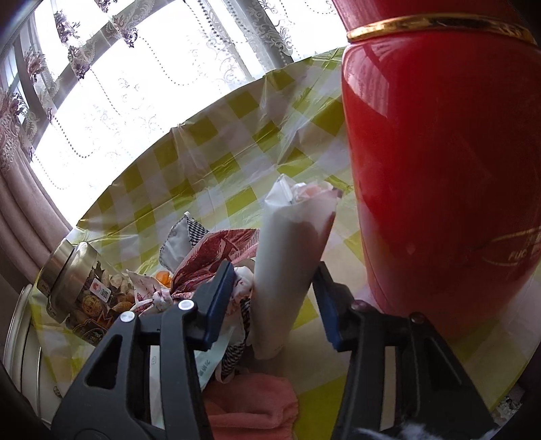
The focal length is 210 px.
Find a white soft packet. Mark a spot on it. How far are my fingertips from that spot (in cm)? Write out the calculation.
Where the fingertips would meet: pixel (275, 269), depth ≈ 12.9 cm
White soft packet: pixel (299, 213), depth ≈ 8.5 cm
Ahead = object depth - fingertip depth = 8.5 - 12.9 = -4.4 cm
Right of the fingertips ≈ 1.0 cm
Down from the fingertips ≈ -3.6 cm
Distance = √(ahead² + right² + down²) = √((-4.4)² + 1.0² + (-3.6)²) = 5.8 cm
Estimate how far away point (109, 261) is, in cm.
36.0
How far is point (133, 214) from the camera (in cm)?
42.7
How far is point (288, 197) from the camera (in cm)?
8.8
